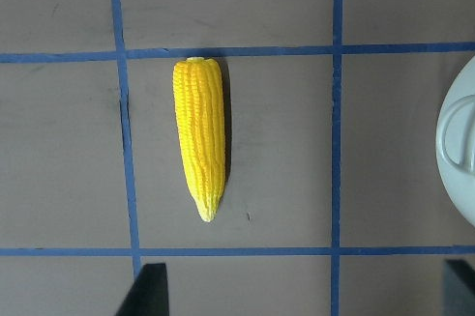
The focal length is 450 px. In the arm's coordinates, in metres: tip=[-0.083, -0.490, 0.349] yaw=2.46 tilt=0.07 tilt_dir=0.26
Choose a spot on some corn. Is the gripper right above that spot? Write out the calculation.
Corn: at (197, 80)
Where the gripper would land: (290, 112)
Error right in the picture ≈ -0.095 m
Error up in the picture ≈ 0.041 m
Picture right, in the arm's axes = (cos(yaw), sin(yaw)) = (cos(2.46), sin(2.46)) = (-0.777, 0.630)
Picture up, in the arm's axes = (-sin(yaw), cos(yaw)) = (-0.630, -0.777)
Move = error right × picture right + error up × picture up = -0.095 × (-0.777, 0.630) + 0.041 × (-0.630, -0.777) = (0.048, -0.092) m
New position = tip + move = (-0.083, -0.490) + (0.048, -0.092) = (-0.035, -0.582) m
Length of the move = √(0.048² + (-0.092)²) = 0.104 m
Lined up (within 0.02 m)? 0.104 ≥ 0.02, so no
